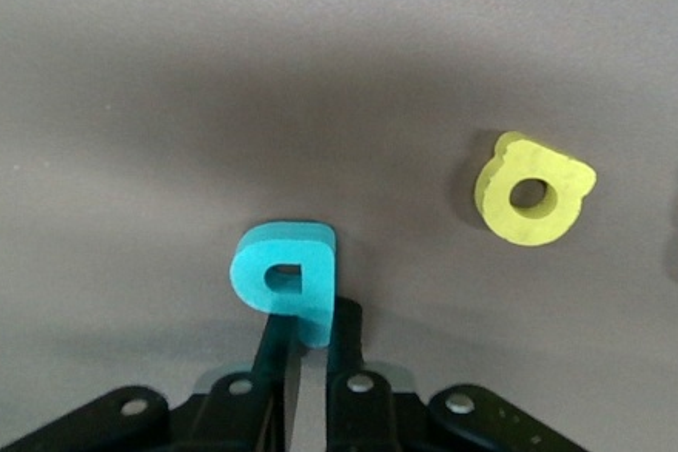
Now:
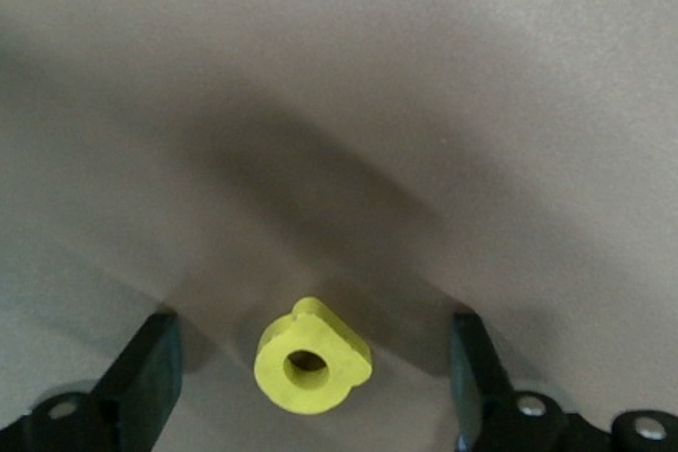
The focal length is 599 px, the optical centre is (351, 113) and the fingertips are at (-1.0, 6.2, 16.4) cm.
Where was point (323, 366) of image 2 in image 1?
[546, 192]
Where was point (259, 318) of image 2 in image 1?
[467, 171]
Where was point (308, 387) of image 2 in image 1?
[541, 216]
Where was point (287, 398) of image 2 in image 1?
[524, 234]
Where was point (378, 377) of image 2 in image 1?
[600, 183]
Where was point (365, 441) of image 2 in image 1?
[610, 255]
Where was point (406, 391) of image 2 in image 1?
[627, 191]
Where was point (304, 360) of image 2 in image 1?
[523, 196]
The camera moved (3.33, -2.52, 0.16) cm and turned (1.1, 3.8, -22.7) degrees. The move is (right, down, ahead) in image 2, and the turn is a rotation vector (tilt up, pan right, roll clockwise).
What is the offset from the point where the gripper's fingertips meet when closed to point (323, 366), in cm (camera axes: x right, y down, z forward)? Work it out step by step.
In image 1: (546, 192)
Lens distortion: small
Corrected for the turn = (546, 192) rotated by (-1.1, -3.8, 22.7) degrees = (458, 263)
Shift in x = 458 - 323 = 135 px
Pixels from centre = 458 - 351 = 107 px
Depth = (focal length · move right - pixels from centre · move ahead) / shift = (599 · 3.33 - 107 · 0.16) / 135 = (1994.67 - 17.12) / 135 = 1977.55 / 135 = 14.6 cm
Right of the camera = (x - centre x) · depth / focal length = (323 - 351) · 14.6 / 599 = -0.7 cm
Down from the camera = (y - centre y) · depth / focal length = (366 - 113) · 14.6 / 599 = 6.2 cm
Offset = (right, down, depth) - fingertips = (-0.7, 6.2, 14.6) - (-1.0, 6.2, 16.4) = (0.3, 0.0, -1.8) cm
Would closing now pinch that exact spot? yes
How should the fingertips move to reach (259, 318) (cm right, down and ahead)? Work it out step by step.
In image 1: (467, 171)
Lens distortion: small
Corrected for the turn = (467, 171) rotated by (-1.1, -3.8, 22.7) degrees = (394, 214)
Shift in x = 394 - 259 = 135 px
Pixels from centre = 394 - 351 = 43 px
Depth = (focal length · move right - pixels from centre · move ahead) / shift = (599 · 3.33 - 43 · 0.16) / 135 = (1994.67 - 6.88) / 135 = 1987.79 / 135 = 14.7 cm
Right of the camera = (x - centre x) · depth / focal length = (259 - 351) · 14.7 / 599 = -2.3 cm
Down from the camera = (y - centre y) · depth / focal length = (318 - 113) · 14.7 / 599 = 5.0 cm
Offset = (right, down, depth) - fingertips = (-2.3, 5.0, 14.7) - (-1.0, 6.2, 16.4) = (-1.3, -1.2, -1.7) cm
Would closing now pinch that exact spot? maybe
